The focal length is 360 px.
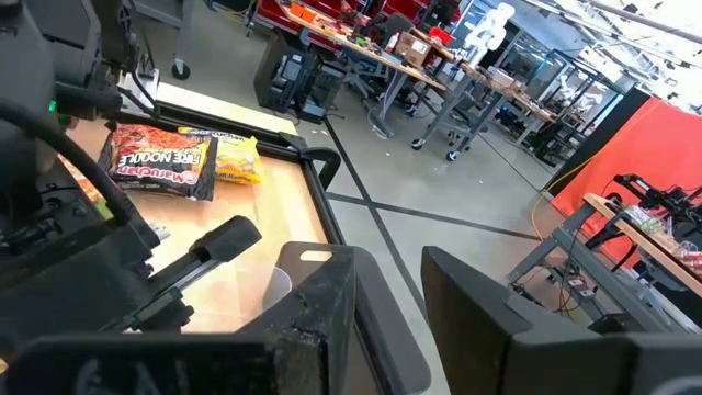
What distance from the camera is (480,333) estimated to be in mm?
68

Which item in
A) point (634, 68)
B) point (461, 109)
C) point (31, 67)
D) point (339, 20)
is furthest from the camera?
point (634, 68)

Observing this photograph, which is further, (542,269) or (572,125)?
(572,125)

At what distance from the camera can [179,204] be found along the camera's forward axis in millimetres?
495

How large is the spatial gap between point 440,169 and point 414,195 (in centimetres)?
92.9

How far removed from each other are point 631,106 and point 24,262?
509.5 centimetres

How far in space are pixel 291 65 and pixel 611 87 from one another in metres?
4.561

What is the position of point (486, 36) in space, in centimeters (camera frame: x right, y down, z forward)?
(118.8, -145.0, 311.9)

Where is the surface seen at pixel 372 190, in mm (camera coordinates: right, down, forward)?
(156, -82, 2685)

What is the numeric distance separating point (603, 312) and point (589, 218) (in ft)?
2.000

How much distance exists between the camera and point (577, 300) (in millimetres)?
2432

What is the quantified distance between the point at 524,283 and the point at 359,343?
2572 millimetres

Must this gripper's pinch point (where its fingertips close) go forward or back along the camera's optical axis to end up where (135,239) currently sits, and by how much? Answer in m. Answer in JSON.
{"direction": "forward", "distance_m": 0.052}

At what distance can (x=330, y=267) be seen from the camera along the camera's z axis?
0.089 metres

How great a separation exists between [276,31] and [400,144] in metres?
1.611

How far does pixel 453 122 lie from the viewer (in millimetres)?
4121

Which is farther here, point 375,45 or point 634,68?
point 634,68

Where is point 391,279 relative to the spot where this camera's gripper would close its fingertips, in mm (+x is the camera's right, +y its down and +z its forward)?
(209, 417, 1884)

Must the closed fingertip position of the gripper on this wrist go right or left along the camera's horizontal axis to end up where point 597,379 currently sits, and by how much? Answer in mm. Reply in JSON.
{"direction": "right", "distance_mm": 17}

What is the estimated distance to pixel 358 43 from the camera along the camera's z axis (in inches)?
117.64

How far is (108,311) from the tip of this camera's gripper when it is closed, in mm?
127

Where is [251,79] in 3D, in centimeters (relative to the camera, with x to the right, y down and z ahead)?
(-86.6, -105.5, 307.7)

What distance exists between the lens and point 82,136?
0.502 m

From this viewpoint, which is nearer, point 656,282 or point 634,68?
point 656,282

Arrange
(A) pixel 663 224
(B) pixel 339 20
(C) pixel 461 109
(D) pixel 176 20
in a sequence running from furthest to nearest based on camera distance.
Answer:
(C) pixel 461 109 → (B) pixel 339 20 → (D) pixel 176 20 → (A) pixel 663 224

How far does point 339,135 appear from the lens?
3149 millimetres

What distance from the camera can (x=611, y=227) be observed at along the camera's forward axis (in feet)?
7.471
